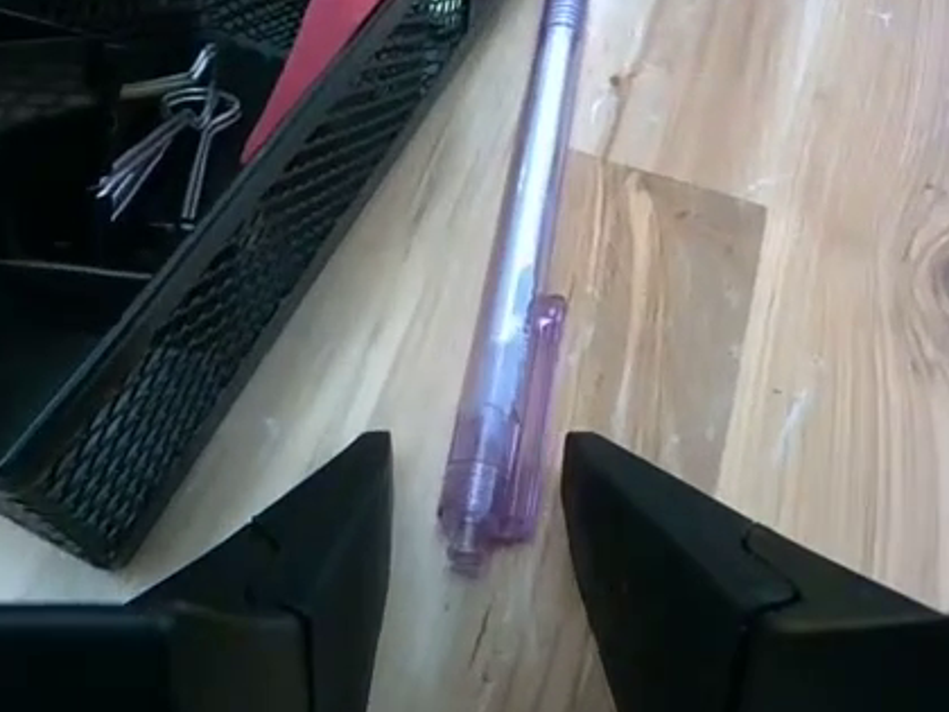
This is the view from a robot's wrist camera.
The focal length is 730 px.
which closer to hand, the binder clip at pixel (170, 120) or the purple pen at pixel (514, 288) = purple pen
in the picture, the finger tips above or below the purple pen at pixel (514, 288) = below
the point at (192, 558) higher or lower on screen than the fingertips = lower
